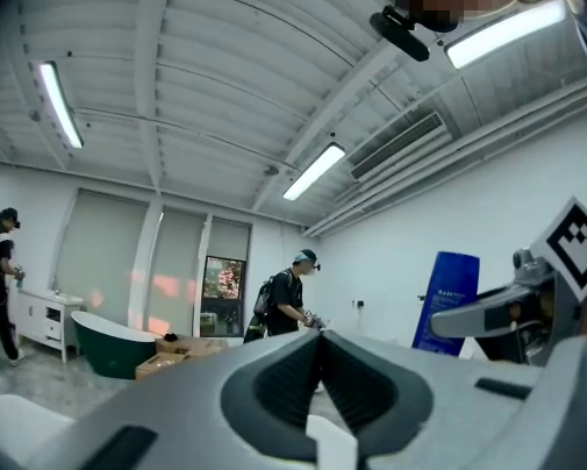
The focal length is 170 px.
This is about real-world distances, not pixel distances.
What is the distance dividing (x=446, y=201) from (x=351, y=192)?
4.574 feet

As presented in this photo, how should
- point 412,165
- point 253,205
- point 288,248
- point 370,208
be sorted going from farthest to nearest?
point 288,248 → point 253,205 → point 370,208 → point 412,165

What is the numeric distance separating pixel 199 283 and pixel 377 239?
2940mm

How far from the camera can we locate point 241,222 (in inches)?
132.98

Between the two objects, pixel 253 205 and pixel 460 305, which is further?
pixel 253 205

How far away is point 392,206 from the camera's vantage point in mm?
2383

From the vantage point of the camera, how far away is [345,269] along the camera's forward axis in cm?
303.3

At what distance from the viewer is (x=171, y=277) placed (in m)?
2.583

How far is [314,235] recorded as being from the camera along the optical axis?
3701 mm

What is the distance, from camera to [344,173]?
242.1 cm

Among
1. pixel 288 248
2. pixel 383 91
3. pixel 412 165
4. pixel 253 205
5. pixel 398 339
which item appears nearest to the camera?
pixel 383 91

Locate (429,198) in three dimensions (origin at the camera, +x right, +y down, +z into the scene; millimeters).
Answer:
(1761, -508, 1856)

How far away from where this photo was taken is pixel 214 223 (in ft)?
10.526

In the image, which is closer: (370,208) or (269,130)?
(269,130)

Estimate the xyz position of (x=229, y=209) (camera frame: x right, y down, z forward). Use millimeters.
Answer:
(-1216, -474, 3292)

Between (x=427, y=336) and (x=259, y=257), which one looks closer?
(x=427, y=336)

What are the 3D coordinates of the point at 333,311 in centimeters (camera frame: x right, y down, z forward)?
(72.6, 146.1, 309.4)

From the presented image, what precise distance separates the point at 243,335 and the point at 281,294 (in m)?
1.920

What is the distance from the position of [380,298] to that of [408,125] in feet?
7.593

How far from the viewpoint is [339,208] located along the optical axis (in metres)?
2.732

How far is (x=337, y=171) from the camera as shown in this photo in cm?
239.4

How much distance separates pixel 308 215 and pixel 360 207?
1380 millimetres

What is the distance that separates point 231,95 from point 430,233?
105.99 inches
